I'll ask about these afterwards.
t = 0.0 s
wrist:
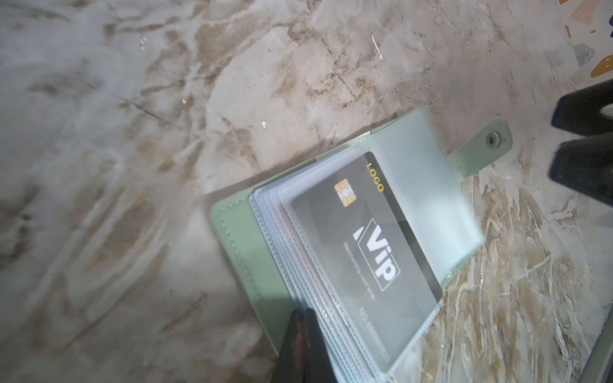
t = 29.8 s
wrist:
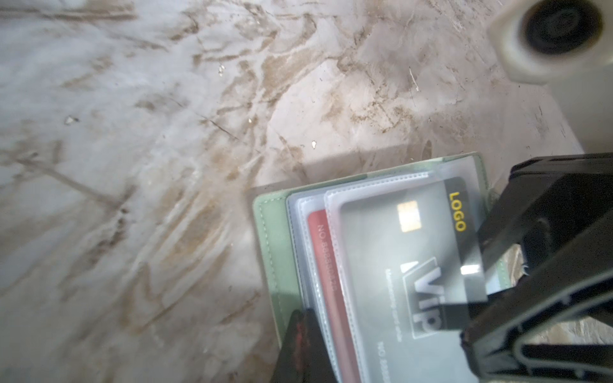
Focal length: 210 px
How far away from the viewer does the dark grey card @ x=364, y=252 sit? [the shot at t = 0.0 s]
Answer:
Around 103 mm
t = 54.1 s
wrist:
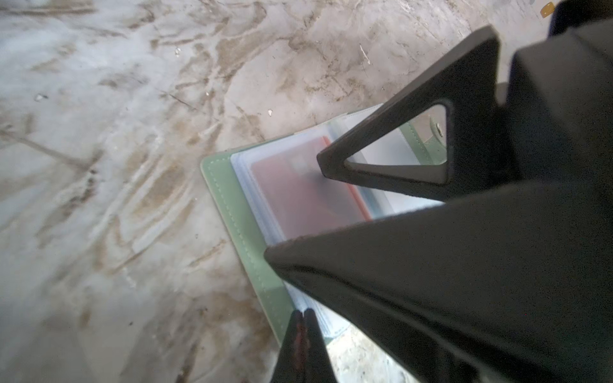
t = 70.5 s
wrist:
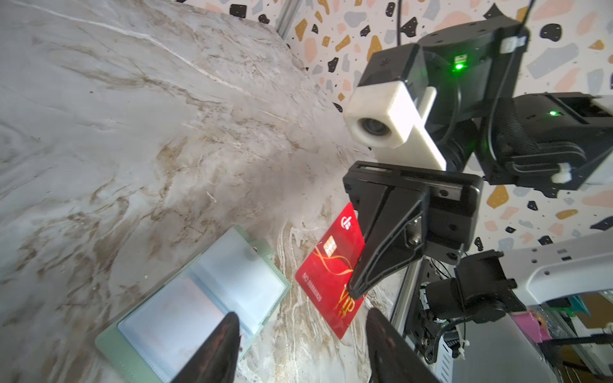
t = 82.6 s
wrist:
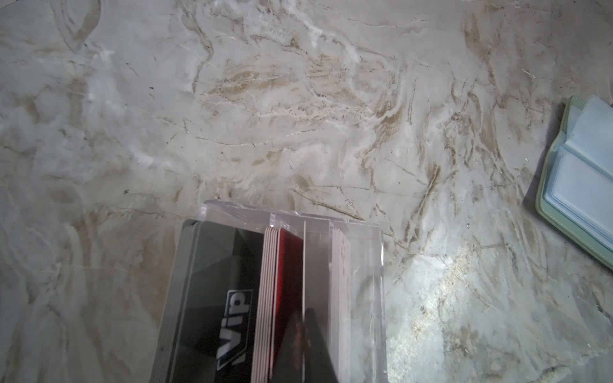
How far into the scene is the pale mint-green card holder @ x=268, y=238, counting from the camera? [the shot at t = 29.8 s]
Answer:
Around 100 mm
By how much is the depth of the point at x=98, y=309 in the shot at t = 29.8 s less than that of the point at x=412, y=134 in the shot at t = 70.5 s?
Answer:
64 mm
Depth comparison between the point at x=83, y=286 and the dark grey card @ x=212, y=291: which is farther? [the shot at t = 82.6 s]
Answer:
The point at x=83, y=286
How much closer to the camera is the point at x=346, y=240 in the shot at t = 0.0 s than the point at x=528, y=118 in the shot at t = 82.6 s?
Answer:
130 mm
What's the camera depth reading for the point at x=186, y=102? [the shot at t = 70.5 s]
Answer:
Around 334 mm
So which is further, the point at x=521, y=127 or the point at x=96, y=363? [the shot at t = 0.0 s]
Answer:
The point at x=521, y=127
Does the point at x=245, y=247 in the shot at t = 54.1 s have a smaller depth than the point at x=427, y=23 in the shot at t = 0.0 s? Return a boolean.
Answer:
True
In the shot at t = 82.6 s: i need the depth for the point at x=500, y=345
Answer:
Around 166 mm
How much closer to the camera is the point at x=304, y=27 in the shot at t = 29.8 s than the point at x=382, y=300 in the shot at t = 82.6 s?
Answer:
26 mm
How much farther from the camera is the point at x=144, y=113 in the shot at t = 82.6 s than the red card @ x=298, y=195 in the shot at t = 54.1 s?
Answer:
61 mm
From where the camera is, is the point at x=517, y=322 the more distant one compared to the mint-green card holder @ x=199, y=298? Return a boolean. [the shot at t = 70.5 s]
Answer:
True
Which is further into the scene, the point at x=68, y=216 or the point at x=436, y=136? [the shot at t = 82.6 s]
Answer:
The point at x=436, y=136
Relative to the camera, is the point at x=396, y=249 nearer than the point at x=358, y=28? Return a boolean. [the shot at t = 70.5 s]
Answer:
True
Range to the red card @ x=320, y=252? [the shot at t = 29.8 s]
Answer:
Around 88 mm
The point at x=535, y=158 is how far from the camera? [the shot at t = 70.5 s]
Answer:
Around 176 mm
